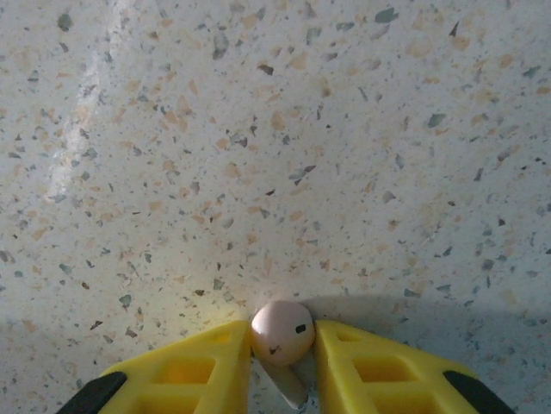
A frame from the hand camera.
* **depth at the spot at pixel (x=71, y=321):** 0.095 meters
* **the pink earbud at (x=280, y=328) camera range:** 0.083 meters
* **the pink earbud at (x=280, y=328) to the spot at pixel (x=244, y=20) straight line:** 0.074 meters
